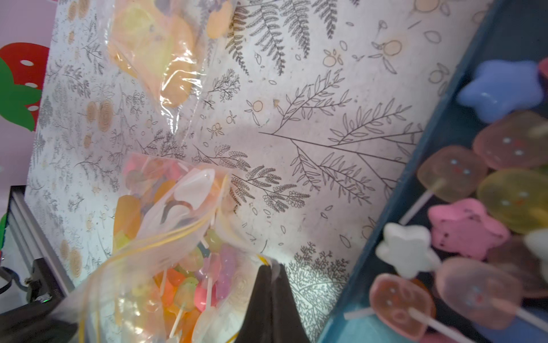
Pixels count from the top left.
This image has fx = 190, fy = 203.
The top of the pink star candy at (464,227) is 2.0 cm above the table.
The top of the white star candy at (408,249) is 1.8 cm above the table.
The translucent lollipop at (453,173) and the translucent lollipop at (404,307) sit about 5.8 cm from each other.
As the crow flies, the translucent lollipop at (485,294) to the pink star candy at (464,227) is 2.3 cm.
